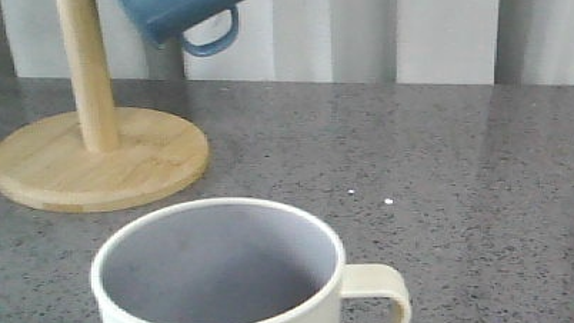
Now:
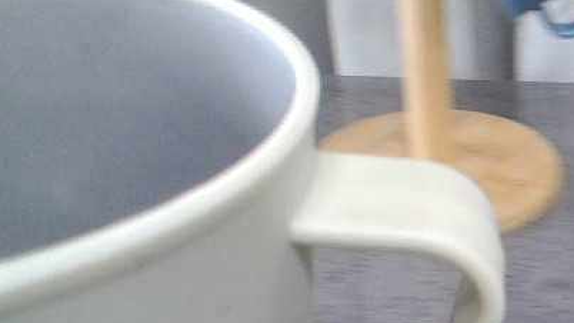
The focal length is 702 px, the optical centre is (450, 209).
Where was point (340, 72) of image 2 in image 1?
[20, 74]
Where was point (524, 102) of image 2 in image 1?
[191, 97]
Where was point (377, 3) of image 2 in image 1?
[50, 15]
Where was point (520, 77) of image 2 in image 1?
[190, 77]
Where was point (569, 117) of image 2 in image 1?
[225, 110]
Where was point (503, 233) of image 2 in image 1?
[157, 200]
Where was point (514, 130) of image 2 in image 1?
[175, 123]
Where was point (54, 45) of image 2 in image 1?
out of view
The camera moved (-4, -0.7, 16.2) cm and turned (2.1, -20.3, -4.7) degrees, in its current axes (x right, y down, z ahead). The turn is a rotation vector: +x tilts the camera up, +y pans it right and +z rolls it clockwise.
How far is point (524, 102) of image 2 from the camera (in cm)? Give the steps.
Same point in image 1: (191, 97)
Lens distortion: small
Corrected for the turn = (191, 97) rotated by (-2.1, 20.3, 4.7) degrees = (459, 120)
Shift in x = 459 - 524 = -65 px
Pixels from centre = 459 - 450 = 9 px
Depth = (focal length * move right - pixels from centre * move ahead) / shift = (702 * (-4) - 9 * 16.2) / (-65) = (-2808 - 145.8) / (-65) = -2953.8 / (-65) = 45.4 cm
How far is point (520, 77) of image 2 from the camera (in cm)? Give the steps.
Same point in image 1: (190, 77)
Lens distortion: small
Corrected for the turn = (190, 77) rotated by (-2.1, 20.3, 4.7) degrees = (460, 101)
Shift in x = 460 - 520 = -60 px
Pixels from centre = 460 - 450 = 10 px
Depth = (focal length * move right - pixels from centre * move ahead) / shift = (702 * (-4) - 10 * 16.2) / (-60) = (-2808 - 162) / (-60) = -2970 / (-60) = 49.5 cm
